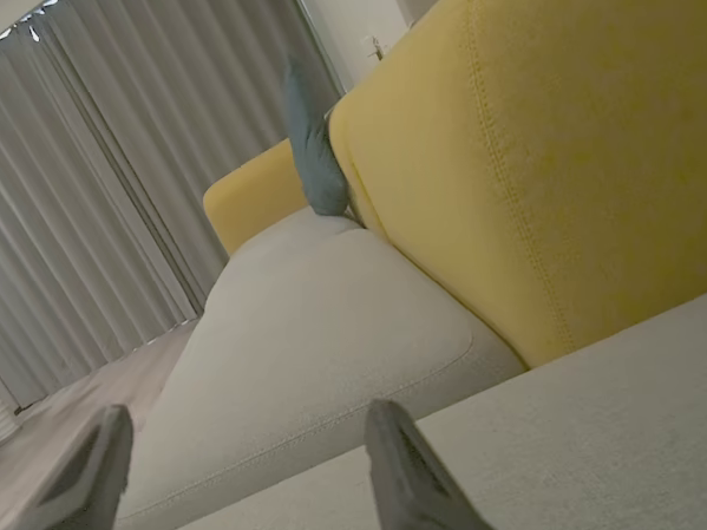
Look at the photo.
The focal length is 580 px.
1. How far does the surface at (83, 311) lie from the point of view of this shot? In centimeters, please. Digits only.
378.3
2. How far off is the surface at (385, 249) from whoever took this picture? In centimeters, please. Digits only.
131.0
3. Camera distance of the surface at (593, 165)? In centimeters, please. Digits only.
57.0
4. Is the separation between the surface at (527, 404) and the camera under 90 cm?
yes
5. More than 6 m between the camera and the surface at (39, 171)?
no
